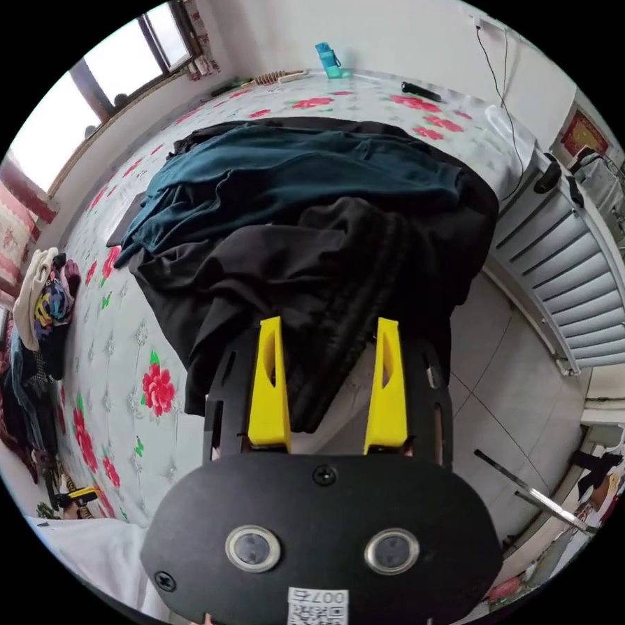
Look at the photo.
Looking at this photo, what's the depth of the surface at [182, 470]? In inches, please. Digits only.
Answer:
7.9
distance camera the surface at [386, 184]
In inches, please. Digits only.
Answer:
9.4
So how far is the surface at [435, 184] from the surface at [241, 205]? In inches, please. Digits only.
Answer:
12.0
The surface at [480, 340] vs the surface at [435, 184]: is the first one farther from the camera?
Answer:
yes
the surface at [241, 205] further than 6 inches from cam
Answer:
yes
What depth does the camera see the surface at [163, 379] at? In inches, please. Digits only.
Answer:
10.2
